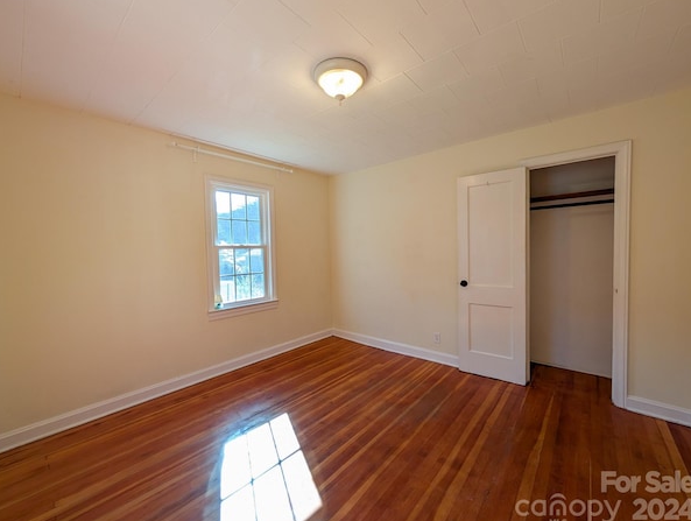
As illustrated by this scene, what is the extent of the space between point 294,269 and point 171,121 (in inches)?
86.9

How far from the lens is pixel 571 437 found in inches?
82.3

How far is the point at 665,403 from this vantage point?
2274 mm

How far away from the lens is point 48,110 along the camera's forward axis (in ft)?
7.50

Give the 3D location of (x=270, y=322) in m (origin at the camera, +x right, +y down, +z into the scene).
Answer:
(-0.97, 0.81, 3.86)

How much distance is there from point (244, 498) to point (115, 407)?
1.72m

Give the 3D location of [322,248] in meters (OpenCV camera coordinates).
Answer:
(-0.35, -0.18, 4.55)

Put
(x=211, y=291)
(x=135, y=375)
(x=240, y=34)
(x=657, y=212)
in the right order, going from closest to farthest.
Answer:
1. (x=240, y=34)
2. (x=657, y=212)
3. (x=135, y=375)
4. (x=211, y=291)

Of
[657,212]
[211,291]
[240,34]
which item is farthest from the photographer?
[211,291]

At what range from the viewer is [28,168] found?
2209 mm

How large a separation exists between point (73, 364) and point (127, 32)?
96.9 inches

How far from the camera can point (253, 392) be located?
2896 millimetres

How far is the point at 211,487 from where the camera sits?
1.75 m

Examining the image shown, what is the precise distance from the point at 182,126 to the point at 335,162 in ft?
5.81

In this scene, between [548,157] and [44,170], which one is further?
[548,157]

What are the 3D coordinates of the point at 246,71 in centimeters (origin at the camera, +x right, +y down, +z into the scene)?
(-63, -120, 187)

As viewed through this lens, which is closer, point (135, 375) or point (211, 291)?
point (135, 375)

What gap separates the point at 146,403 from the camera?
2.73m

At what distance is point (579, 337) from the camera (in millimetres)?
3155

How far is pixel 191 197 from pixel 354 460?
283cm

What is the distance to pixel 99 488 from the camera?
5.80ft

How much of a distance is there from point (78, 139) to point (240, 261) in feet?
5.88

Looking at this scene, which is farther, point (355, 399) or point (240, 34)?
point (355, 399)
